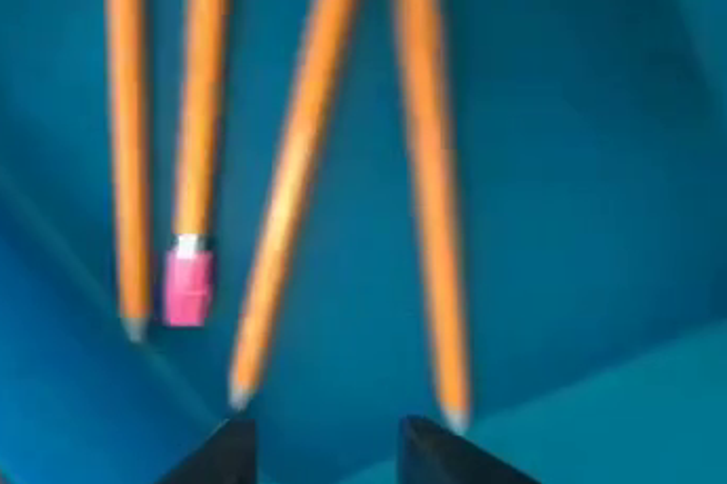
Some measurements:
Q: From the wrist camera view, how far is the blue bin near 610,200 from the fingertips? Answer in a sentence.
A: The gap from the gripper tips to the blue bin near 610,200 is around 4.3 in.
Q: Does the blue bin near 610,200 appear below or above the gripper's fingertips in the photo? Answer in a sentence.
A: In the photo, the blue bin near 610,200 is above the gripper's fingertips.
